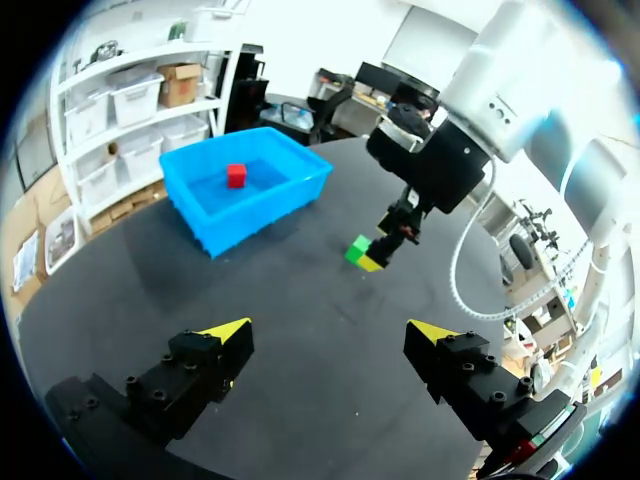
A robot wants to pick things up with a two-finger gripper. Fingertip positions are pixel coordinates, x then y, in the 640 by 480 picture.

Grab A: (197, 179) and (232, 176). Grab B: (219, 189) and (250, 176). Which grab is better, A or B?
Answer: B

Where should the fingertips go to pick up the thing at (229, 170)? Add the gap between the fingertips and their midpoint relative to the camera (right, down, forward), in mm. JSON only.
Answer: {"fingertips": [[220, 181], [250, 181]], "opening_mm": 52, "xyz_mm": [-157, -106, 318]}

